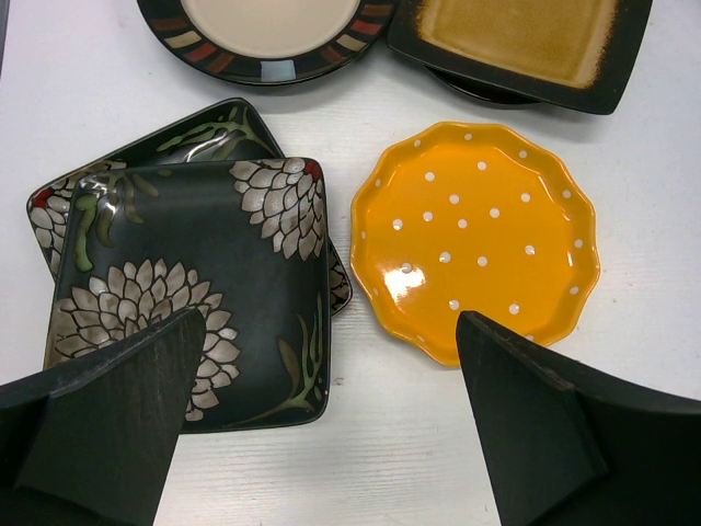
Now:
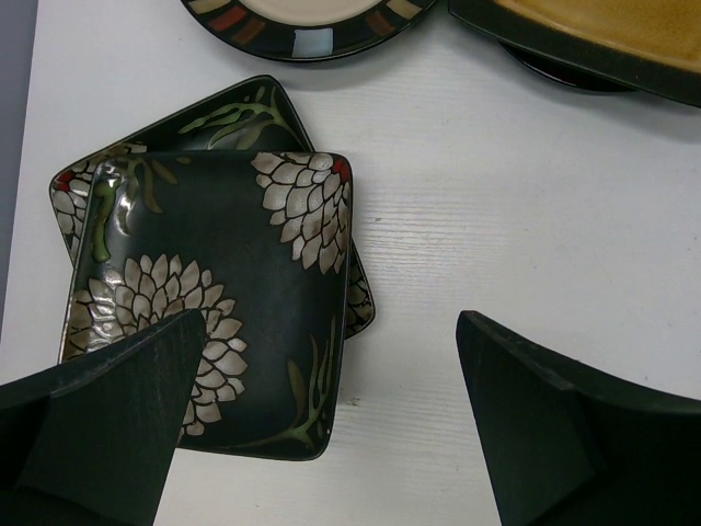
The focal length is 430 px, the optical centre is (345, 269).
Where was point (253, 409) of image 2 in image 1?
[250, 389]
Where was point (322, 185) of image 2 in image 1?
[296, 186]
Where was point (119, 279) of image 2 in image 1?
[103, 287]
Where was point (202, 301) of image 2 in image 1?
[189, 299]
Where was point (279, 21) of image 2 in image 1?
[246, 55]
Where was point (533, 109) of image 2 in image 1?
[461, 121]
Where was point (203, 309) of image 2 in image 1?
[191, 306]
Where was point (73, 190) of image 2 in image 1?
[52, 206]
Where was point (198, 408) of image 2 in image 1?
[195, 397]
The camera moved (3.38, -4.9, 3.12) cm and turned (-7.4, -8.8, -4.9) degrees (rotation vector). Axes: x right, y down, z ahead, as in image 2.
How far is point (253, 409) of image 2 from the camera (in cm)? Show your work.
In image 1: (250, 389)
Lens distortion: small
Without the rotation = (250, 389) rotated by (7.4, 8.8, 4.9) degrees = (312, 324)
Parallax in y = 324 - 409 = -85 px
Pixels from centre = 324 - 269 = 55 px
Depth = (focal length * move down - pixels from centre * move ahead) / parallax = (430 * (-4.9) - 55 * 3.12) / (-85) = (-2107 - 171.6) / (-85) = -2278.6 / (-85) = 26.8 cm
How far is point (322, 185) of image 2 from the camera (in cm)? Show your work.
In image 1: (296, 186)
Lens distortion: small
Without the rotation = (296, 186) rotated by (7.4, 8.8, 4.9) degrees = (372, 126)
Parallax in y = 126 - 185 = -59 px
Pixels from centre = 126 - 269 = -143 px
Depth = (focal length * move down - pixels from centre * move ahead) / parallax = (430 * (-4.9) - (-143) * 3.12) / (-59) = (-2107 - (-446.16)) / (-59) = -1660.84 / (-59) = 28.1 cm
